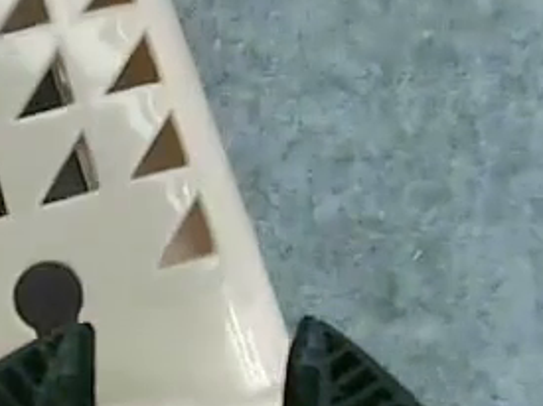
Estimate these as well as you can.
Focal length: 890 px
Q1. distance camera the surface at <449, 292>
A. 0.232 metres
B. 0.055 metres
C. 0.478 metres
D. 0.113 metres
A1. A.

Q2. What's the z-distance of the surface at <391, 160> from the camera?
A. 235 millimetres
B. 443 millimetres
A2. A.

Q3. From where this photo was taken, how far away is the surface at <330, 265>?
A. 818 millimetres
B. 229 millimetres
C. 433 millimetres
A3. B.

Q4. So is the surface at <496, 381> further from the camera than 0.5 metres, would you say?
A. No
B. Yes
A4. A.

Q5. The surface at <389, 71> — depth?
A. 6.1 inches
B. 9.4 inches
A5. B.

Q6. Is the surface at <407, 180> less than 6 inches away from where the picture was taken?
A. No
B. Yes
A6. A.

